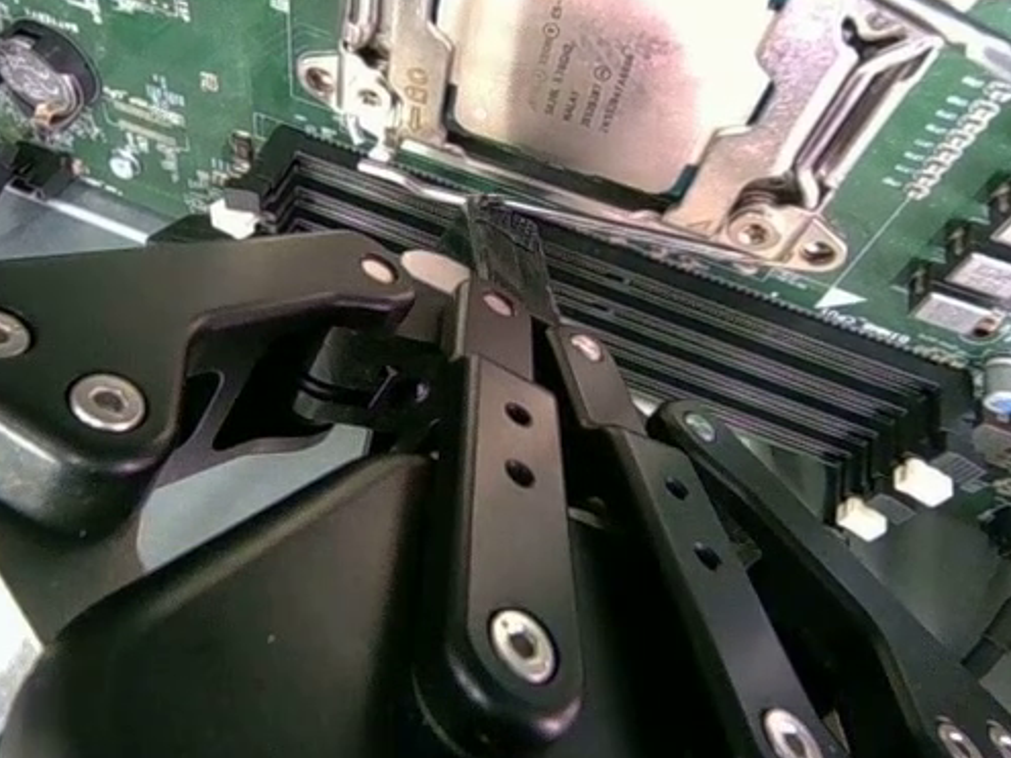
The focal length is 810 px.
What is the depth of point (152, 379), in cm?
7.7
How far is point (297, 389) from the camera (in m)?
0.110
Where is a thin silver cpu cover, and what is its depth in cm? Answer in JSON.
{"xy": [615, 25], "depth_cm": 11.4}
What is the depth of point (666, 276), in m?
0.156
